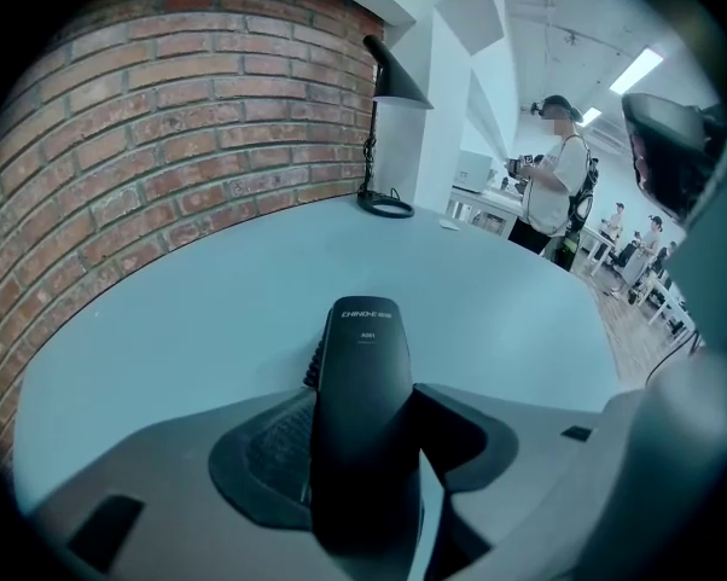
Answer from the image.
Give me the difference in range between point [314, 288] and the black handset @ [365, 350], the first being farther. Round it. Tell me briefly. Looks like 5 inches.
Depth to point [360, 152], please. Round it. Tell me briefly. Maybe 22 inches.
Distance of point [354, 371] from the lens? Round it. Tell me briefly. 3 inches from the camera.
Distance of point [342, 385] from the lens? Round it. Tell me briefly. Maybe 3 inches.
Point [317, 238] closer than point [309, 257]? nope
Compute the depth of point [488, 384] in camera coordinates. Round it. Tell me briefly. Depth: 6 inches.
